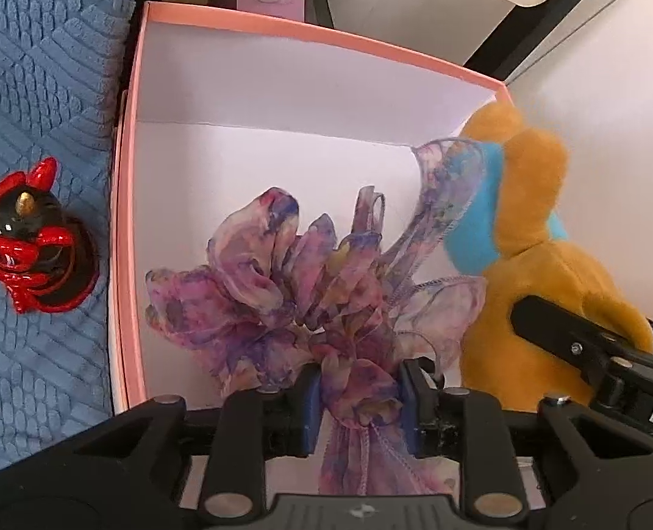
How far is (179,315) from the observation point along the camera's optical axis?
141 mm

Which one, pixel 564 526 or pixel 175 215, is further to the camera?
pixel 175 215

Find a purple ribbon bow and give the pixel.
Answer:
(305,283)

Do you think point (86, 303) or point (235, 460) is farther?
point (86, 303)

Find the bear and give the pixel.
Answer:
(536, 259)

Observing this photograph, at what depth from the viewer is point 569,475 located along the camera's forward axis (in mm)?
64

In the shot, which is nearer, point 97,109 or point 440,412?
point 440,412

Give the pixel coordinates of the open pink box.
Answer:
[305, 30]

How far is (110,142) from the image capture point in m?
0.294

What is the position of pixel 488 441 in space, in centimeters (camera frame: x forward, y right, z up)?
(7.8, 3.0, -3.4)

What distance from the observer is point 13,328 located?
9.07 inches

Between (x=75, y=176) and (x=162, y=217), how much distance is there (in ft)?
0.236

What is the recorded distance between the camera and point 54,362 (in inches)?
9.44

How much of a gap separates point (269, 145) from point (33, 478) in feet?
1.061

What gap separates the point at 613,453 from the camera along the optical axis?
0.235 feet

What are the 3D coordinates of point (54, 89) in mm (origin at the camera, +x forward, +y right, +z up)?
(237, -177, 111)

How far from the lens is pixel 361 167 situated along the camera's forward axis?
382mm

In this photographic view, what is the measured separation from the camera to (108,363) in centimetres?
26.9

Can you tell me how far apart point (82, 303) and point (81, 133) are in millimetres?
117

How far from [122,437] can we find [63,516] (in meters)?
0.031
